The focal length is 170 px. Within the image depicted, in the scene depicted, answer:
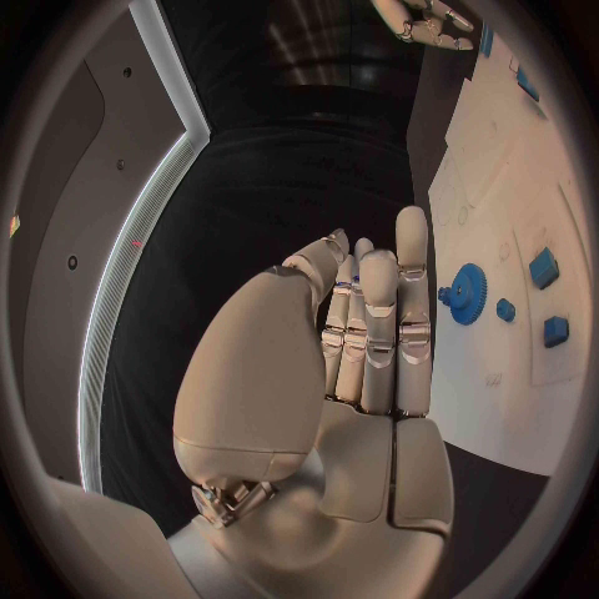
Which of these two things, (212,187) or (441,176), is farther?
(212,187)

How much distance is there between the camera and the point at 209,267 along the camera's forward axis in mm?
879

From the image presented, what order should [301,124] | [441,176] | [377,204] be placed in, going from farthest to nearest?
[301,124] → [377,204] → [441,176]

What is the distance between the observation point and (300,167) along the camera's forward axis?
94.7cm

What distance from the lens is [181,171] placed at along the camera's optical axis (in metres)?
1.21

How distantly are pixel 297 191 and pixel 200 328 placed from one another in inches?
31.93

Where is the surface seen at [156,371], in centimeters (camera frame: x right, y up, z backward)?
(-91.0, -36.2, -79.5)

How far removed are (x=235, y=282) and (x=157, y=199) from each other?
3.945ft

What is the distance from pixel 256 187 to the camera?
3.168 feet

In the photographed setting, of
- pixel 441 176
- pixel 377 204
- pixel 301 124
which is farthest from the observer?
pixel 301 124

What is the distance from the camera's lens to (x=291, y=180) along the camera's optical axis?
93.1 centimetres

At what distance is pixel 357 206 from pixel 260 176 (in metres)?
0.65

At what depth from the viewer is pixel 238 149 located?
1135 mm

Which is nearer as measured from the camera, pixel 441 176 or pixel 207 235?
pixel 441 176

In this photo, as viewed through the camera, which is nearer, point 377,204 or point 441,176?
point 441,176

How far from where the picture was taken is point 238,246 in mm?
872

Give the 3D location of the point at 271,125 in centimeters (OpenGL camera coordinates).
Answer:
(-25.7, 119.6, -114.8)

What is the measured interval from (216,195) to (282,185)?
49.9cm

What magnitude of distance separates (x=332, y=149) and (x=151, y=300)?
4.927ft

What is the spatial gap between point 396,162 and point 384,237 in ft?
1.73

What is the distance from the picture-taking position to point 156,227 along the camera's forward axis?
3.625 feet

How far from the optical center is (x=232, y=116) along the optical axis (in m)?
1.22

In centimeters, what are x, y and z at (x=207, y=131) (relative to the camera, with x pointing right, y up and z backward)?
(-99.0, 142.3, -129.1)
